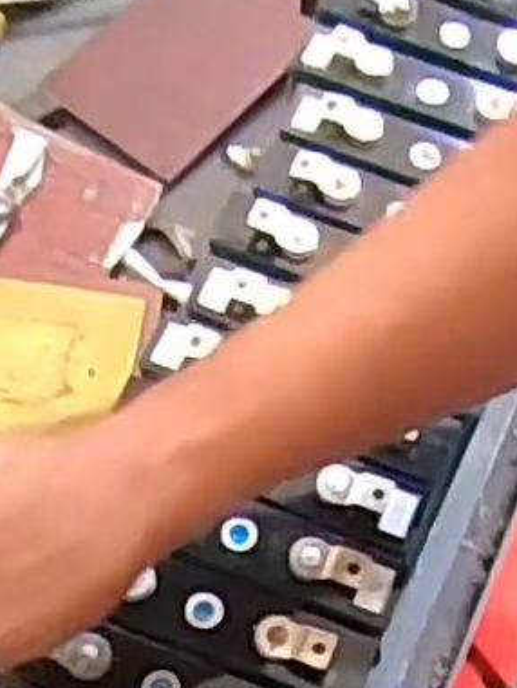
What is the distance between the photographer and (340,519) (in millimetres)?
480

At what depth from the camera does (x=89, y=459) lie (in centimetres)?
37.1

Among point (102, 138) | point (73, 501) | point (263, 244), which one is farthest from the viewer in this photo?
point (102, 138)

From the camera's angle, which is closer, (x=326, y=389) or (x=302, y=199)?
(x=326, y=389)

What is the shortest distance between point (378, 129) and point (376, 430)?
0.227 m

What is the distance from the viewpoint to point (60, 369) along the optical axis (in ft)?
2.647

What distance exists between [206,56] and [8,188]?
20.7cm

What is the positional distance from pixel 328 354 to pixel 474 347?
4.7cm

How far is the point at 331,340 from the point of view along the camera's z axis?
37.2 centimetres

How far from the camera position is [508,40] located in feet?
2.026

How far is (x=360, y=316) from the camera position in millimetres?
375

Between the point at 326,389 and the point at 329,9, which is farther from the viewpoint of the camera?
the point at 329,9

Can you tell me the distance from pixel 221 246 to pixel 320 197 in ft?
0.171

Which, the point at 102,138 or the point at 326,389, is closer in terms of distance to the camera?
the point at 326,389

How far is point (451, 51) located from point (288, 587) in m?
0.287

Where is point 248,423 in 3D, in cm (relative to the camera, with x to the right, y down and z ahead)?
(-0.3, 2.4, 36.7)

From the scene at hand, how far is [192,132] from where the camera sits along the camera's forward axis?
0.958m

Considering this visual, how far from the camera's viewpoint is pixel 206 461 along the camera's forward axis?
14.36 inches

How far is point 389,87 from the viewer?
59.9cm

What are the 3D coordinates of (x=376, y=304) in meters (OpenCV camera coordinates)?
(0.036, -0.012, 0.375)

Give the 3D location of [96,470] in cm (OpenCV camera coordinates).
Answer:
(-4.8, 3.8, 36.6)

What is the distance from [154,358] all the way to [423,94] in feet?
0.621

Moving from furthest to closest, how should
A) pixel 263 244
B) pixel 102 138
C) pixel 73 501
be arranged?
1. pixel 102 138
2. pixel 263 244
3. pixel 73 501
